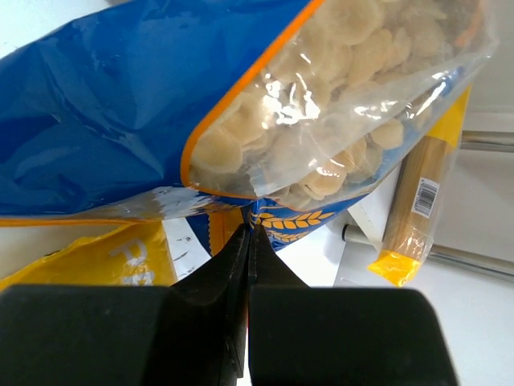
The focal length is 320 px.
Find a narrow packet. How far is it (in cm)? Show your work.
Location: (418, 209)
Edges: (401, 176), (443, 191)
Span in the image = sqrt((443 - 401)^2 + (191 - 176)^2) = 45 px
Actual span ≈ 4.7 cm
Distance = focal length * actual span / span in the image = 320 * 4.7 / 45 = 33.4 cm
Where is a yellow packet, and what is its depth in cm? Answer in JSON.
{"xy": [88, 257], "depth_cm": 13.0}
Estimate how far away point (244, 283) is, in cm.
8.6
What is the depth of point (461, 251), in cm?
35.9
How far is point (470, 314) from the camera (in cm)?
36.8
